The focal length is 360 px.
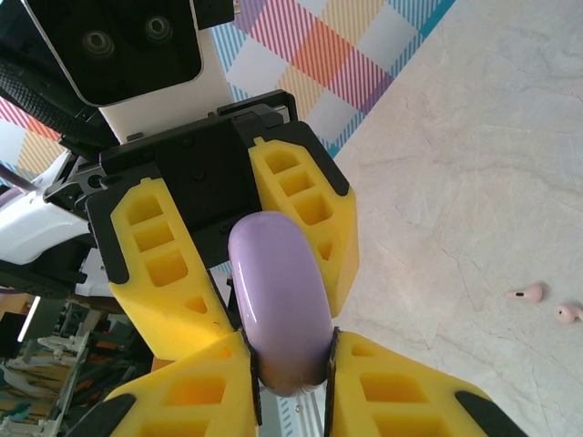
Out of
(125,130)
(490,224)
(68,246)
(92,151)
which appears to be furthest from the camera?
(68,246)

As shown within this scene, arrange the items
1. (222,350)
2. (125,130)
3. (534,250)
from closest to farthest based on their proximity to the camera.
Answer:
1. (222,350)
2. (125,130)
3. (534,250)

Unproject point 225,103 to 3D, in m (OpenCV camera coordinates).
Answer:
(-0.027, -0.050, 0.154)

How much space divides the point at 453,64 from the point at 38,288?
2.087 feet

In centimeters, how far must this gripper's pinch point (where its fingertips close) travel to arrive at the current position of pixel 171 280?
4.1

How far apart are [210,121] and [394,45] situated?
64.2 cm

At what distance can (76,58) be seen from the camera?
0.344 feet

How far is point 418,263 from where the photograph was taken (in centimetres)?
44.5

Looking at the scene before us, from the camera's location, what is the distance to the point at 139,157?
134 mm

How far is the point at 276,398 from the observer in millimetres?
585

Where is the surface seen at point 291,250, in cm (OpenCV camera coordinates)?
(0.1, 0.7, 8.2)

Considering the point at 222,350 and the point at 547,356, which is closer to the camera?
the point at 222,350

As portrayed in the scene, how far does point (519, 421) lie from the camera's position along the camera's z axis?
296 mm

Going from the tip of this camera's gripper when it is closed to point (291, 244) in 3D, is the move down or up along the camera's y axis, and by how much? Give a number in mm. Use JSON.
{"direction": "up", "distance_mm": 29}

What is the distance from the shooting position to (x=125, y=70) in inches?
4.45

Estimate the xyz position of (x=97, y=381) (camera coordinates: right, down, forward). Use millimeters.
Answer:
(-1754, 1504, 3286)

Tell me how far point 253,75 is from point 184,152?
567mm

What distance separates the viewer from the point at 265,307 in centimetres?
7.7

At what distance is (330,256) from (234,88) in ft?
2.038

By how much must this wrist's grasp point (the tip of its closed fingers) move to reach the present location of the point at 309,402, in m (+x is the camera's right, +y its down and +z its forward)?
(0.030, 0.229, 0.420)

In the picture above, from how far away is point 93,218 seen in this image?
0.368ft

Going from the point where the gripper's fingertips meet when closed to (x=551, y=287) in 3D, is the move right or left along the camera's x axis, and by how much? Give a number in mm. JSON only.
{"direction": "right", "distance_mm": 232}

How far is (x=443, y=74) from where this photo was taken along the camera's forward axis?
537 mm

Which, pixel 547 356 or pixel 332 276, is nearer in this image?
pixel 332 276

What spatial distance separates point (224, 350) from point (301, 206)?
0.172ft

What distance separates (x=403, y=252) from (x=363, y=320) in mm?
106

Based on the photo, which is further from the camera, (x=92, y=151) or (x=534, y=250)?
(x=534, y=250)
